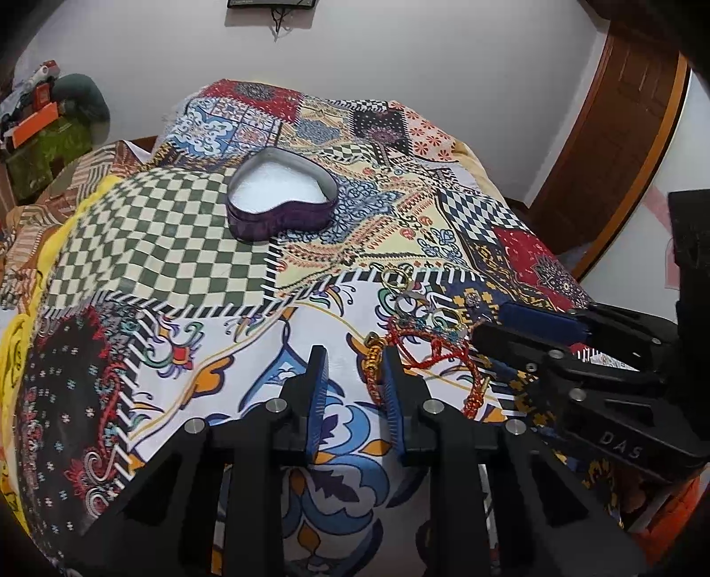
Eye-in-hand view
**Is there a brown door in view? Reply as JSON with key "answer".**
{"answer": "yes"}

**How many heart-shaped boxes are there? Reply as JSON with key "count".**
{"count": 1}

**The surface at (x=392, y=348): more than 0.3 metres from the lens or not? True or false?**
false

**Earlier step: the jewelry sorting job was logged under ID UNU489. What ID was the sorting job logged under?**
The sorting job was logged under ID UNU489.

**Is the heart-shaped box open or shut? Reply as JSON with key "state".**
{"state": "open"}

